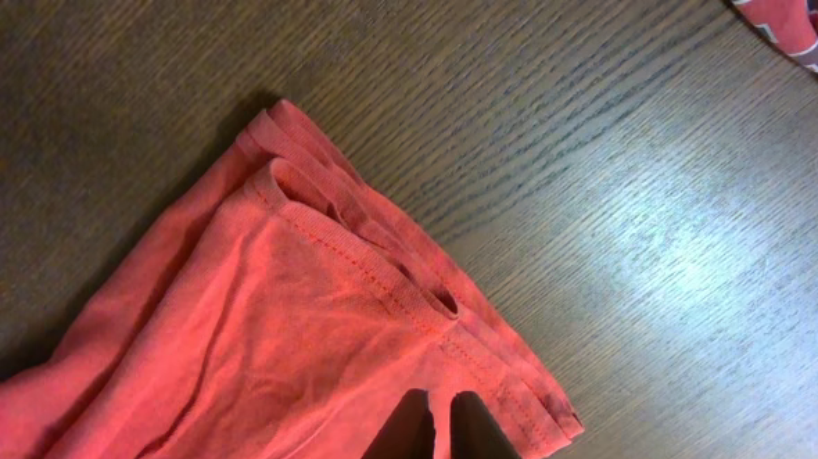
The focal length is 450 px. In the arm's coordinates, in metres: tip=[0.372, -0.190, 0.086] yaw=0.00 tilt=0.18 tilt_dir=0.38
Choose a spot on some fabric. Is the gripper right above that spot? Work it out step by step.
Fabric: pixel (284, 309)
Where the gripper would land: (405, 269)
Error right in the image ≈ -0.047 m
Error up in the image ≈ -0.017 m
Image right, in the arm's axes = (cos(yaw), sin(yaw)) = (cos(0.00), sin(0.00)) = (1.000, 0.000)
Image up, in the arm's axes = (-sin(yaw), cos(yaw)) = (0.000, 1.000)
Move = error right × image right + error up × image up = -0.047 × (1.000, 0.000) + (-0.017) × (0.000, 1.000) = (-0.047, -0.017) m
Goal = tip + move = (0.372, -0.190) + (-0.047, -0.017) = (0.325, -0.207) m
Distance to move = √((-0.047)² + (-0.017)²) = 0.050 m
Lined up (within 0.02 m)? 0.050 ≥ 0.02, so no
